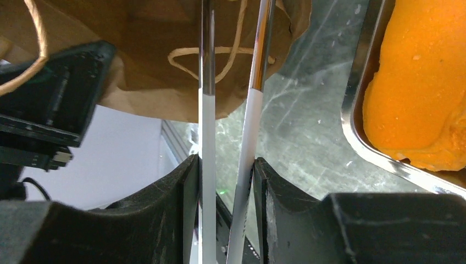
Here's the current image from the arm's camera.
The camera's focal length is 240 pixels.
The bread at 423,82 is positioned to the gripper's right.
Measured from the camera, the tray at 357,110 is nineteen centimetres away.
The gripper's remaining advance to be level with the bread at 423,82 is two centimetres.
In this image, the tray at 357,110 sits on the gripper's right.
